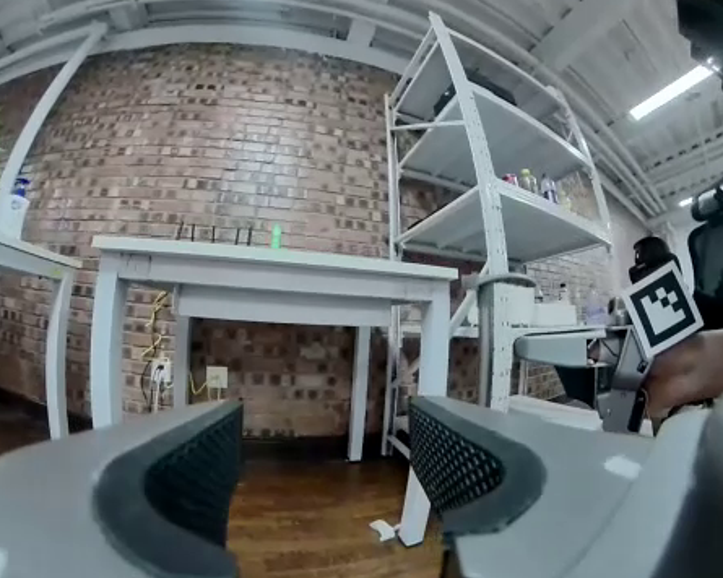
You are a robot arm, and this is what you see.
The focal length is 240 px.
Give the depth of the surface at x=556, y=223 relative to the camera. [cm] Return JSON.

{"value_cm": 78.5}

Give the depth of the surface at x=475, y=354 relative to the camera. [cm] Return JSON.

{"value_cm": 130.5}

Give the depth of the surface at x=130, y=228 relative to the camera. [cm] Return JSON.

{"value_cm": 79.6}

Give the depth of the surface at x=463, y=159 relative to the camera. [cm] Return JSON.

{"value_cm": 113.0}

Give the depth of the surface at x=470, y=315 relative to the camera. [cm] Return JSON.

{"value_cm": 80.2}

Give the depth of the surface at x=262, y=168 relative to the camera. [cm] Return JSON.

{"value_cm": 103.8}

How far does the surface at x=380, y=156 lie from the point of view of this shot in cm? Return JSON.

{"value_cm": 127.0}

